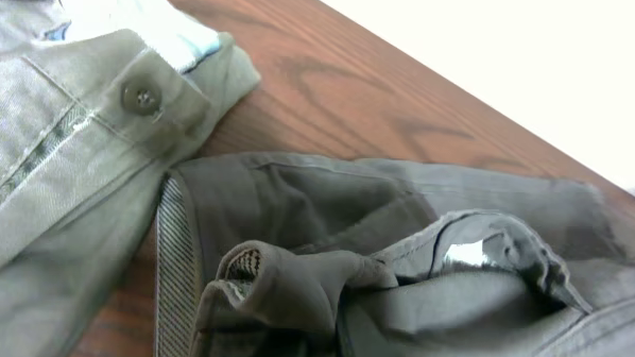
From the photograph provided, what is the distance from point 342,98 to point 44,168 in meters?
0.216

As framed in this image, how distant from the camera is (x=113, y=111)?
13.2cm

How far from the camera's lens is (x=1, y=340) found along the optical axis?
0.120 meters

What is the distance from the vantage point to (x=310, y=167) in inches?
9.09

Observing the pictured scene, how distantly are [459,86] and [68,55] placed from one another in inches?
14.76

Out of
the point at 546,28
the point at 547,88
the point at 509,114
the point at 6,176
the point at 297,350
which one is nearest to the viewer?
the point at 297,350

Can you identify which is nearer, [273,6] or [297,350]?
[297,350]

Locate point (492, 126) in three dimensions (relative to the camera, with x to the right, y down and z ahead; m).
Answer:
(0.204, -0.060, 0.398)

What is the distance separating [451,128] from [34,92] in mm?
334

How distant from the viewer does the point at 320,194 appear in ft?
0.744

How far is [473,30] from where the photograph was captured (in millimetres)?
332

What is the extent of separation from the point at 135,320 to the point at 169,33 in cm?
14.6

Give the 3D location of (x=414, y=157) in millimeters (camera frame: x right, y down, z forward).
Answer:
(87, -18, 306)

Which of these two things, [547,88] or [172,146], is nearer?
[172,146]

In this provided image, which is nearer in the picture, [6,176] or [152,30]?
[6,176]

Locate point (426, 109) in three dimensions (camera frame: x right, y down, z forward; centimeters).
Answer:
(11.0, -6.9, 34.5)

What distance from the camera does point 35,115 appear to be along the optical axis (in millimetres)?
117

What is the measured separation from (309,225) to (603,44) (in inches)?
13.18

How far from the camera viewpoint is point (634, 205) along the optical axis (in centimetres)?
50.2

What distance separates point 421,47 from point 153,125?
299 mm

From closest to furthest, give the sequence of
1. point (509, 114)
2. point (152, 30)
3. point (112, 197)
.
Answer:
point (112, 197)
point (152, 30)
point (509, 114)

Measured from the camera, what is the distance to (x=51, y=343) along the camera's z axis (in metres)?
0.129

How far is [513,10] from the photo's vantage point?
30.8 centimetres
